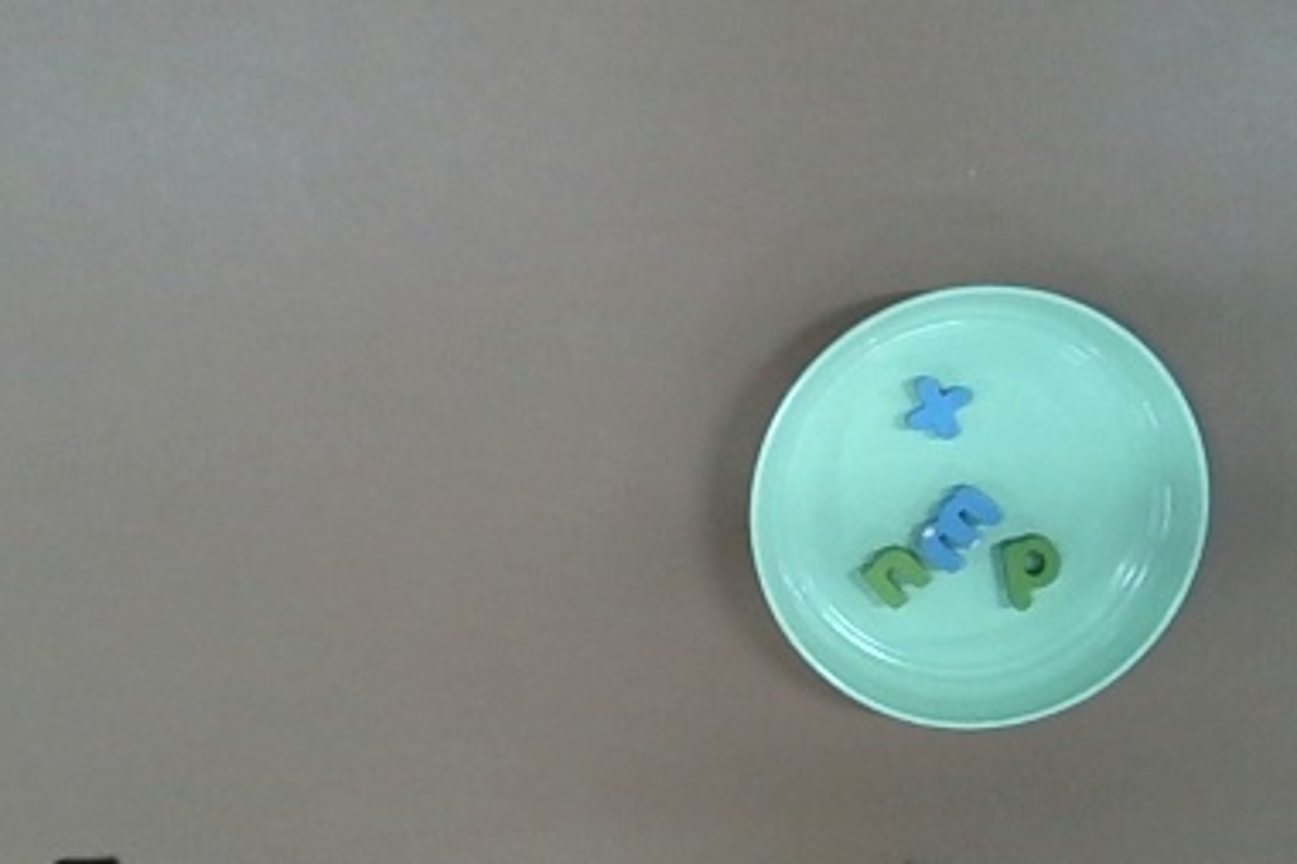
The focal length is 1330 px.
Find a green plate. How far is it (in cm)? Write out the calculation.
Pixel: (1073, 428)
Opposite edges: (752, 507), (1206, 507)
Span in the image = 1206 - 752 = 454 px
Physical span ≈ 19.8 cm
Depth = focal length * physical span / span in the image = 1330 * 19.8 / 454 = 58.0 cm
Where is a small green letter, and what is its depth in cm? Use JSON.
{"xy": [1029, 561], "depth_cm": 59.8}
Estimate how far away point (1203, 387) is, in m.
0.59
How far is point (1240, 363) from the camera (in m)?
0.59
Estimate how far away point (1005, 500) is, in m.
0.60
